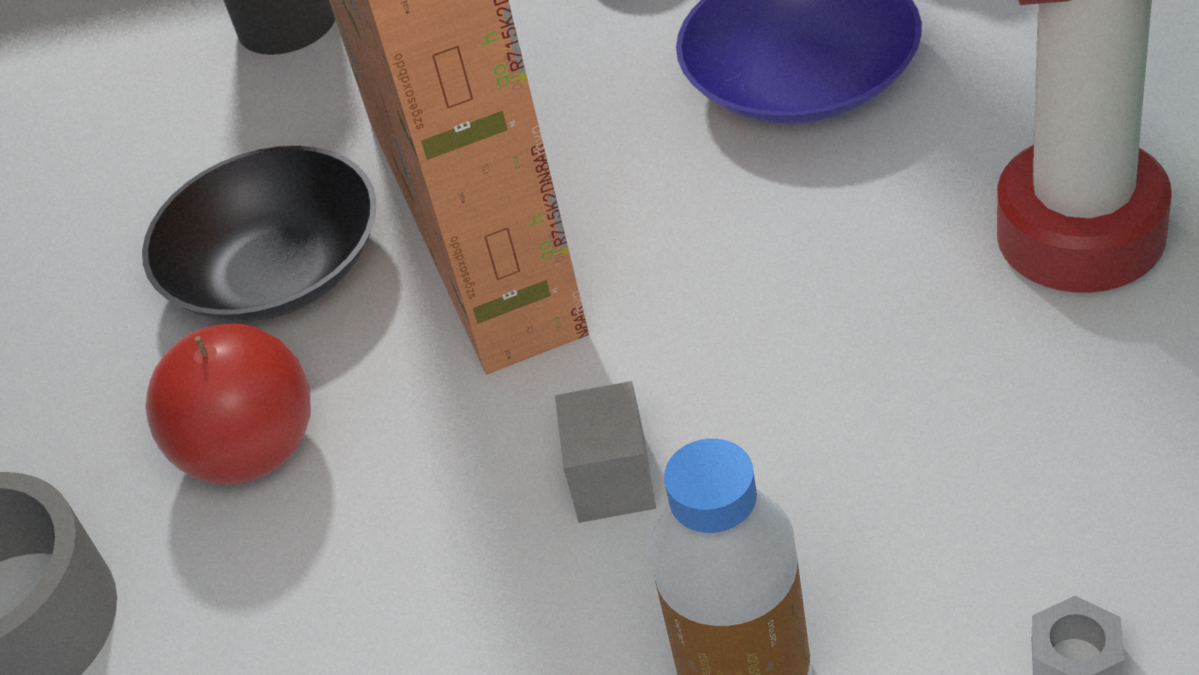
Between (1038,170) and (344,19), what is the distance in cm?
32.8

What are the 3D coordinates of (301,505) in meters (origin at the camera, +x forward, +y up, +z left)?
(0.774, -0.074, 0.132)

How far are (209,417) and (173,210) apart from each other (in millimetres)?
178

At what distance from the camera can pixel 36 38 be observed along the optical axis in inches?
41.54

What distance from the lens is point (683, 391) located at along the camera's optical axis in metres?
0.784

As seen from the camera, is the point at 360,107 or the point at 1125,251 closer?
the point at 1125,251

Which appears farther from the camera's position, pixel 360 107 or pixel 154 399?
pixel 360 107

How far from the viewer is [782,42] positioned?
3.062ft

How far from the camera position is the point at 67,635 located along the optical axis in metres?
0.716

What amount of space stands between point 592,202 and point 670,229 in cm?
4.7

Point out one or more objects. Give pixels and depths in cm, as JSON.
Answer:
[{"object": "bottle", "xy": [727, 569], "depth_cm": 59.1}]

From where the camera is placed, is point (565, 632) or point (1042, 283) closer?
point (565, 632)

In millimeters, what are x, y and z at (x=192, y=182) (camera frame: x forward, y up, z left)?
(889, 79, 207)

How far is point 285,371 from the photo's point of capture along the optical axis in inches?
29.96

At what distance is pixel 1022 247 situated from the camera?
78.1 centimetres

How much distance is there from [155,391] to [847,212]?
334 mm

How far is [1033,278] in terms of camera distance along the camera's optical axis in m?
0.788

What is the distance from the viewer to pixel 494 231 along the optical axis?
2.469 feet
